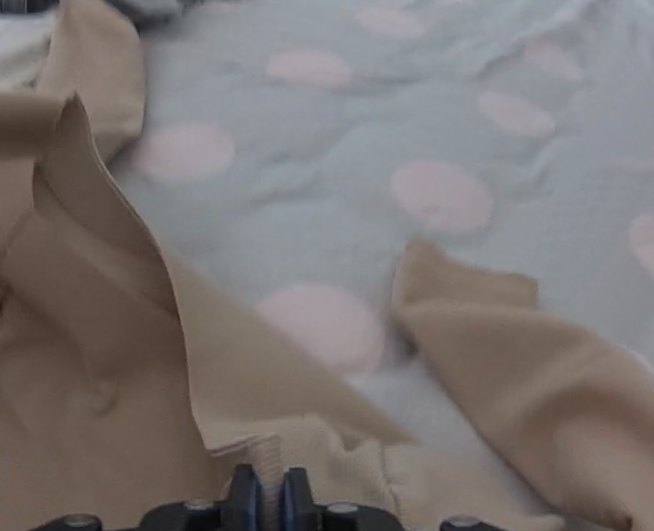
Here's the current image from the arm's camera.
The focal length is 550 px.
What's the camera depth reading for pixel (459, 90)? Close to 481mm.
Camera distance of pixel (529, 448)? Roughly 256mm from the viewpoint.
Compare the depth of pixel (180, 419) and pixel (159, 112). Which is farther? I think pixel (159, 112).
